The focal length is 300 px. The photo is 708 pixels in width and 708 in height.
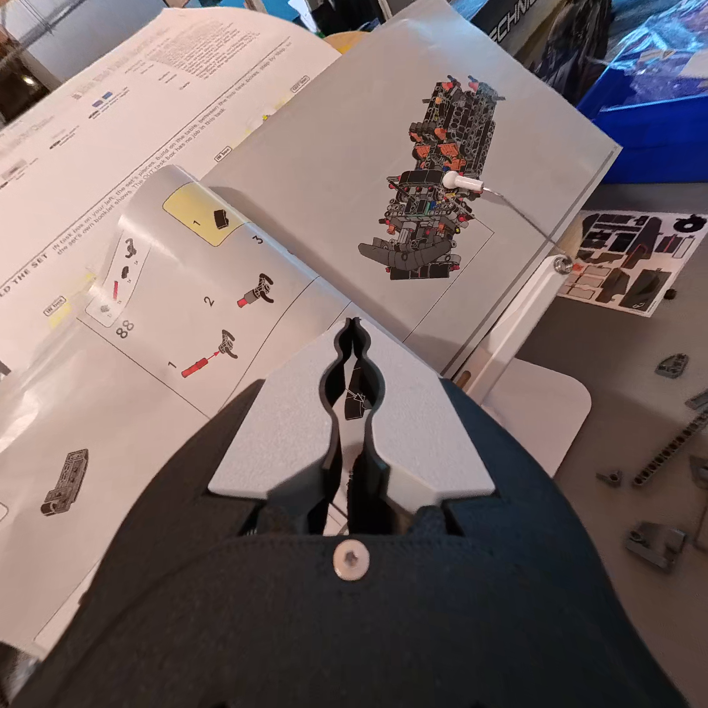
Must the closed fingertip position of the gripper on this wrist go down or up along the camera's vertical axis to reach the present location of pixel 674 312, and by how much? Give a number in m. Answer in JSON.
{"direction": "up", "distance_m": 0.026}

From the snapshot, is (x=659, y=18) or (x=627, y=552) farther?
(x=659, y=18)

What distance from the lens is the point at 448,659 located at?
40 mm

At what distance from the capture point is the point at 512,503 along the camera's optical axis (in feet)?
0.201

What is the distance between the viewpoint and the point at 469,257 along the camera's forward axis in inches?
7.49

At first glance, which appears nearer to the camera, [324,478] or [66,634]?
[66,634]

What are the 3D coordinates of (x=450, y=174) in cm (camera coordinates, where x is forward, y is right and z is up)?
(19.4, 6.3, 11.7)

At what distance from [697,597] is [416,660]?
11.97 inches

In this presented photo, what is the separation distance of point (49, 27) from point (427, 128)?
8.054 m

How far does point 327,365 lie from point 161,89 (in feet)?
0.853

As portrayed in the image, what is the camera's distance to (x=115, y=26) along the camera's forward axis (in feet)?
16.164

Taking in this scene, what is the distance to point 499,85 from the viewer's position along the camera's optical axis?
220 millimetres

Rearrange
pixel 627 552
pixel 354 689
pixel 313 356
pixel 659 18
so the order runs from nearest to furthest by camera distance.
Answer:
pixel 354 689
pixel 313 356
pixel 627 552
pixel 659 18

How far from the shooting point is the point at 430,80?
21.0cm

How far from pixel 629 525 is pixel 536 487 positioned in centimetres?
26.9

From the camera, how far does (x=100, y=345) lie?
0.507 feet

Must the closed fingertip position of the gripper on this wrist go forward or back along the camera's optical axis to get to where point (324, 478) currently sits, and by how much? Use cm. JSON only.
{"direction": "back", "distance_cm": 8.1}

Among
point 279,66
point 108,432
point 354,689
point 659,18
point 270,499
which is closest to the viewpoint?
point 354,689

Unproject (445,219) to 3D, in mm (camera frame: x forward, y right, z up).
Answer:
(193, 59, 87)

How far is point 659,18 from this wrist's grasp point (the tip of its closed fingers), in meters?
0.594

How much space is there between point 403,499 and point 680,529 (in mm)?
294

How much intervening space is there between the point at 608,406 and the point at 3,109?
26.820ft

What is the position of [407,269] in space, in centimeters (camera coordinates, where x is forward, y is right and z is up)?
(18.2, 3.3, 5.2)

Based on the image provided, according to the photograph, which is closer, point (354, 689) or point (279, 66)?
point (354, 689)

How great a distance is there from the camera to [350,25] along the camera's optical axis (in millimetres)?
2623

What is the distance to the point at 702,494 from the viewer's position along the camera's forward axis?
225 millimetres

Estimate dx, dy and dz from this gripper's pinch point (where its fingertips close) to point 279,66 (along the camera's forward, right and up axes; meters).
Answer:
(0.053, -0.051, 0.182)
